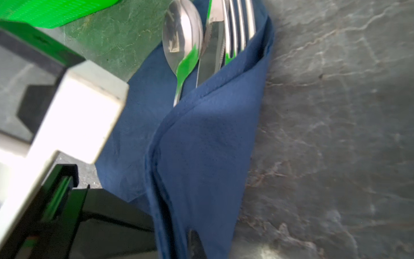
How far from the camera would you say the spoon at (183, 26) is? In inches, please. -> 5 inches
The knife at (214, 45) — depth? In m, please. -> 0.13 metres
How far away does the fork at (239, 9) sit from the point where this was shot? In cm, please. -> 12 centimetres
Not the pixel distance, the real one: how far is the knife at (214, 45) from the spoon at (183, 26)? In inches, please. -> 1 inch
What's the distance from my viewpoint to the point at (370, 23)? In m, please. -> 0.10 metres
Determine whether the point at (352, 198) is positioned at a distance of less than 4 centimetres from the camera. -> nope
